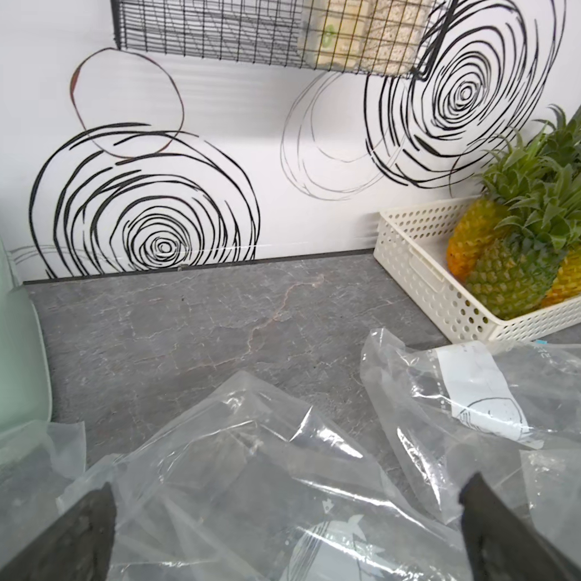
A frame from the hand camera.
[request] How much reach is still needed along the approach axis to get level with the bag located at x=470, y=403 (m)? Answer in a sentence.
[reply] Looking down the gripper's axis, the fingertips are behind the bag located at x=470, y=403 by 0.238 m.
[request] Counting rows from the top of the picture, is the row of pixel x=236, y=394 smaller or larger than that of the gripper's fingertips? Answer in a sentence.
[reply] The row number is smaller for pixel x=236, y=394.
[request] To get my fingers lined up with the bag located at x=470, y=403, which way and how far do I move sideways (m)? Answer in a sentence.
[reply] The arm's lateral step to align the jaws with the bag located at x=470, y=403 is 0.196 m right.
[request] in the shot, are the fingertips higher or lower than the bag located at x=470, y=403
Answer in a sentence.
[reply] In the shot, the fingertips appear lower than the bag located at x=470, y=403.
